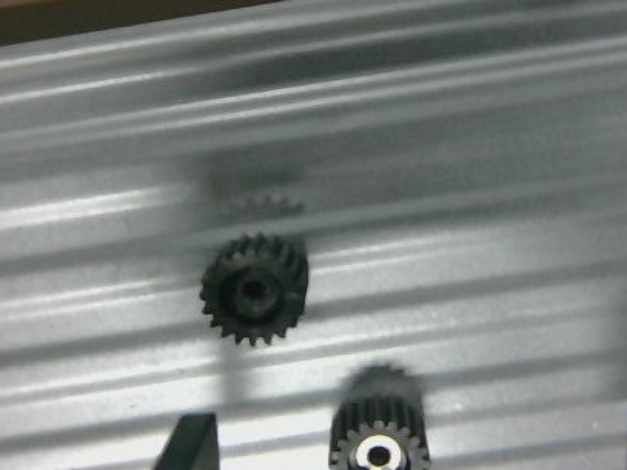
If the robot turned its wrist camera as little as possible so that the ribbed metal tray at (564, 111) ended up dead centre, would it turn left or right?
right
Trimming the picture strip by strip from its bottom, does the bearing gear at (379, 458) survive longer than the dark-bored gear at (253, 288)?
no
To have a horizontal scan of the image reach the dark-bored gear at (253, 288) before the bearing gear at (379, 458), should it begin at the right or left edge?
left
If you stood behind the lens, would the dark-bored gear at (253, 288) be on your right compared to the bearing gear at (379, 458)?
no
